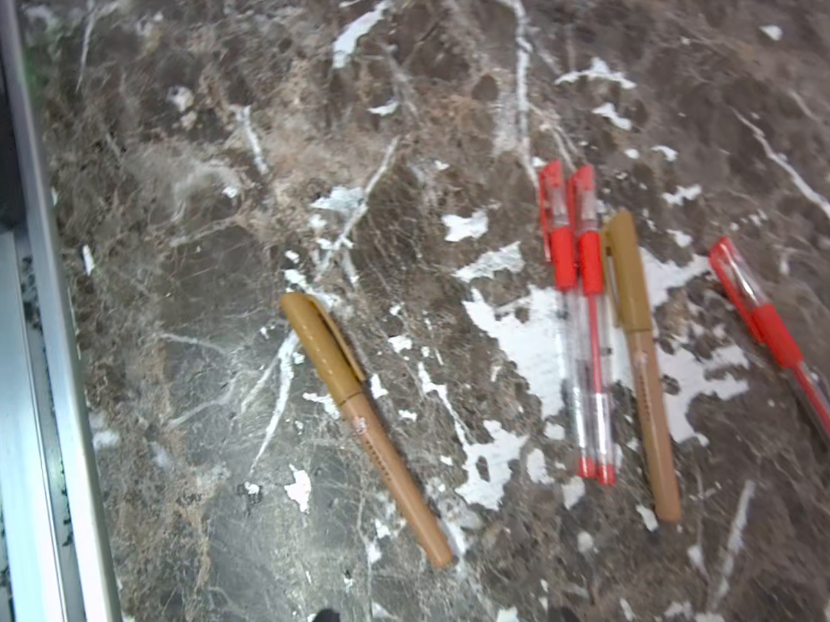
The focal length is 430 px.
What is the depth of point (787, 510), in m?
0.199
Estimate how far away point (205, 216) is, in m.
0.231
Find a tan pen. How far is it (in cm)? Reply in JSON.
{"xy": [319, 334], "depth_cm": 20.7}
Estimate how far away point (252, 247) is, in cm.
22.7
